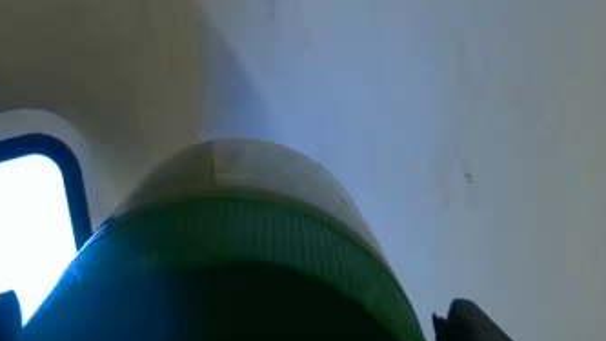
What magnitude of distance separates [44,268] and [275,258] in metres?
0.137

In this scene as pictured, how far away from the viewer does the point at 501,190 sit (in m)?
0.187

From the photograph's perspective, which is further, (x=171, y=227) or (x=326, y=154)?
(x=326, y=154)

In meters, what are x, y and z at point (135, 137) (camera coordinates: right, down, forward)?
(-0.066, -0.013, 0.226)

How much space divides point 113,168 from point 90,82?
36 millimetres

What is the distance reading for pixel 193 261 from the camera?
6.7cm

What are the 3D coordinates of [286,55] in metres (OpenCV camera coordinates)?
(-0.006, -0.039, 0.200)

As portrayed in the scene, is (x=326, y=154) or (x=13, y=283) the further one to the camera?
(x=326, y=154)

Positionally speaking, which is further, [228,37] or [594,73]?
[228,37]

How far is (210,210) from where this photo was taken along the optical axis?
78mm

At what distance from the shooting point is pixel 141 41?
0.217 m

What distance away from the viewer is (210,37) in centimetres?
20.7

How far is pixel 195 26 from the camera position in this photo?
208 mm

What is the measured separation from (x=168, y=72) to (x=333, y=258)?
0.156 m

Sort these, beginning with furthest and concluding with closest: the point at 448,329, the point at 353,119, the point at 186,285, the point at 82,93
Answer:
1. the point at 82,93
2. the point at 353,119
3. the point at 448,329
4. the point at 186,285

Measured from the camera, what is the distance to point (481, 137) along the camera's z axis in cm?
18.6

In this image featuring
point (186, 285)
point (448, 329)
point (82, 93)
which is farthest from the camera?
point (82, 93)

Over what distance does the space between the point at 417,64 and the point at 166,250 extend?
0.135 m

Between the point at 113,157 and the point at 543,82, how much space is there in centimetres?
15.5

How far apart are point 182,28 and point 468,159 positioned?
0.107 meters

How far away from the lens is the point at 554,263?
0.612 ft

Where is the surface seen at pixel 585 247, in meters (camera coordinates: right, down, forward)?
(0.078, 0.021, 0.183)

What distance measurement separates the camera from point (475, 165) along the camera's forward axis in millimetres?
188
